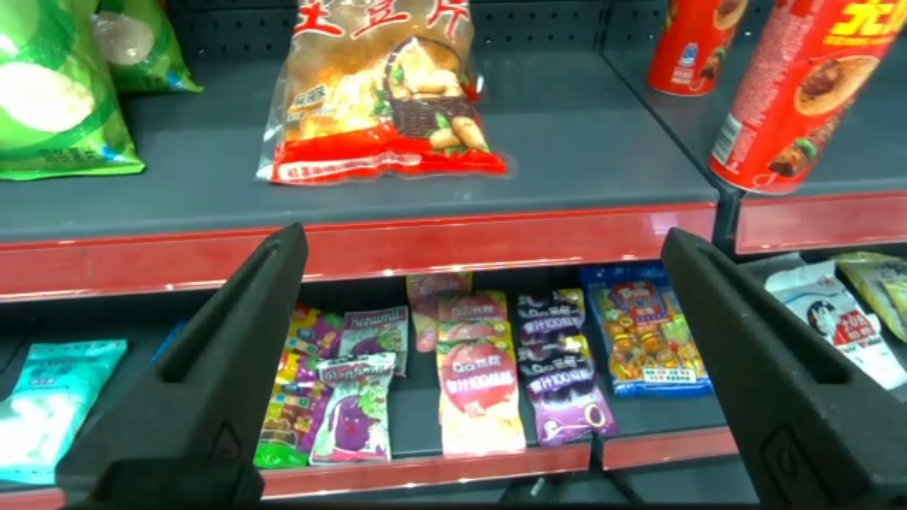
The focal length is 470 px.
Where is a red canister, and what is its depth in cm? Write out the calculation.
Position in the image: (710, 36)
Edges: (663, 33), (726, 52)
Size in the image = sqrt((726 - 663)^2 + (52 - 33)^2) = 66 px
Physical size ≈ 6.1 cm
Depth = focal length * physical size / size in the image = 470 * 6.1 / 66 = 43.4 cm
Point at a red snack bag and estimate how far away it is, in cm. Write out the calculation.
Position in the image: (373, 112)
Edges: (277, 92), (474, 92)
Size in the image = 474 - 277 = 197 px
Physical size ≈ 15.2 cm
Depth = focal length * physical size / size in the image = 470 * 15.2 / 197 = 36.3 cm
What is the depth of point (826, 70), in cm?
28.3
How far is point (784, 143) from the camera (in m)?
0.317
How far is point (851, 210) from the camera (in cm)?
34.4
